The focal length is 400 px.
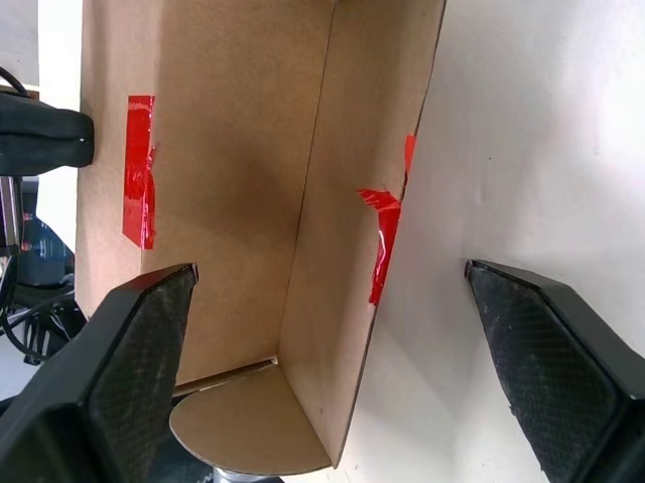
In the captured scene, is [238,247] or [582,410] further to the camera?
[238,247]

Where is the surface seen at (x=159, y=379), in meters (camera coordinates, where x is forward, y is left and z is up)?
(0.074, 0.029, -0.027)

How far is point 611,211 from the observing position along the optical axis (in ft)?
0.274

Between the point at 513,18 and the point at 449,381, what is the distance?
3.74 inches

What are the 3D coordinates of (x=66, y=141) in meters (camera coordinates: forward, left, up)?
(0.155, 0.098, 0.039)

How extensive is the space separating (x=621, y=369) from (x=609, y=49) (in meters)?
0.066

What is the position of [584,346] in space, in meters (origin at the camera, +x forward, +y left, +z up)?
(0.062, -0.043, -0.017)

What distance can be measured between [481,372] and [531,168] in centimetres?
5.4

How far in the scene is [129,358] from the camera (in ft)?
0.209

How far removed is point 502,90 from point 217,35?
74 mm

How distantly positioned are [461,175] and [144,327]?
8.5 centimetres

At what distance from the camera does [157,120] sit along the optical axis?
0.334ft

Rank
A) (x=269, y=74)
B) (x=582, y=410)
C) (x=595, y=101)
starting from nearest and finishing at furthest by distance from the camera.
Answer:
(x=582, y=410)
(x=595, y=101)
(x=269, y=74)

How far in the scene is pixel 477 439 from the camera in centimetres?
10.4

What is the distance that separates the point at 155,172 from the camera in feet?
0.348

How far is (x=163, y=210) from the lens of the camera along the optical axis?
0.364ft

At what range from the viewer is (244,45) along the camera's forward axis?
0.110 metres

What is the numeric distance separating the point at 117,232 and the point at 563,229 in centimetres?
13.1

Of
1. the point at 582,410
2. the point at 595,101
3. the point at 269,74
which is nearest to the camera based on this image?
the point at 582,410

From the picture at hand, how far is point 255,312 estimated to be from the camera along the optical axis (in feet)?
0.482

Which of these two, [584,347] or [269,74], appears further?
[269,74]

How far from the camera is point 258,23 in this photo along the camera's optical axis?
0.361 ft

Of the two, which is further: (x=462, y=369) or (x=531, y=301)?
(x=462, y=369)
